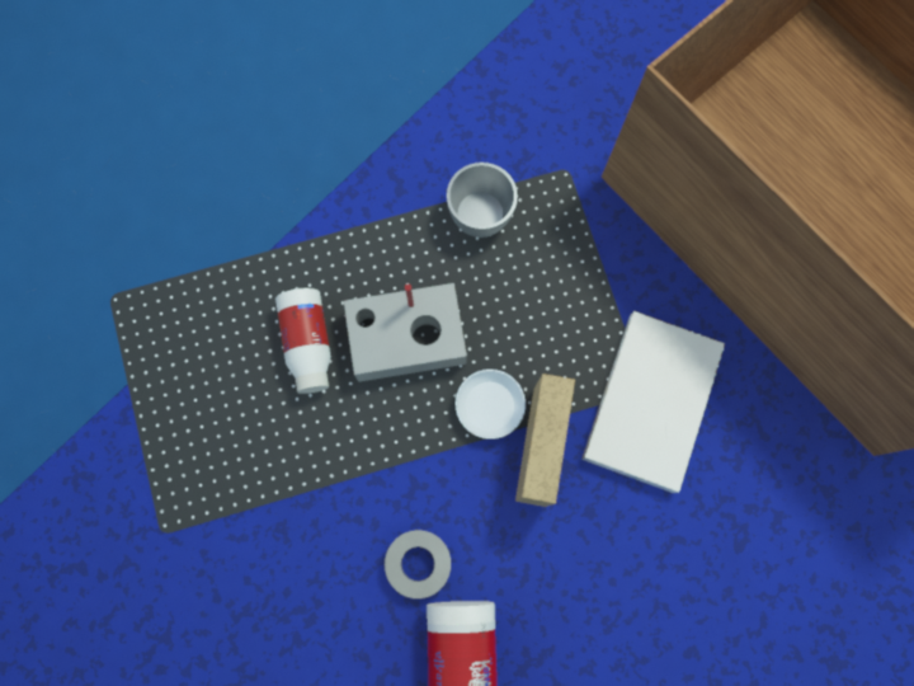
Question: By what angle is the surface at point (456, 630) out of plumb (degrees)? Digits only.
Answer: 81

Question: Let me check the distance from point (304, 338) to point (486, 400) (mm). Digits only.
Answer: 188

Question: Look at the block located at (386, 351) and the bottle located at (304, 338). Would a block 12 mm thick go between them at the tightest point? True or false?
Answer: true

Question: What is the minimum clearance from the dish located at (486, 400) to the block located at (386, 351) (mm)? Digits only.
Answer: 15

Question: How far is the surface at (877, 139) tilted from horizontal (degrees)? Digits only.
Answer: 0

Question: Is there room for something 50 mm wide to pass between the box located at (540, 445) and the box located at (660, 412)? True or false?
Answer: false

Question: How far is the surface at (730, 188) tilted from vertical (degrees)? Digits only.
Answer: 0

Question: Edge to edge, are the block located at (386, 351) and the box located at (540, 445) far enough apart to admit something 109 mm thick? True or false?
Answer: false

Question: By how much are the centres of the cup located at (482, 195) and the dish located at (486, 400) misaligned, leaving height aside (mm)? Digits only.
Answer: 201

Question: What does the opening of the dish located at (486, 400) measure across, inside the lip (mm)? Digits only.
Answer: 65

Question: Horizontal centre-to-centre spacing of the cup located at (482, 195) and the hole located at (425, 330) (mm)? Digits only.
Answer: 143

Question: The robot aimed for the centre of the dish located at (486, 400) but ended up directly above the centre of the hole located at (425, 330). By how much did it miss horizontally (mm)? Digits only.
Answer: 92

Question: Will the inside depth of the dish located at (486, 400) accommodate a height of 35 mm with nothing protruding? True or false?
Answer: false

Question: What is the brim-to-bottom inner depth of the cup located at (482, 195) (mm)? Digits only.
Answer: 49

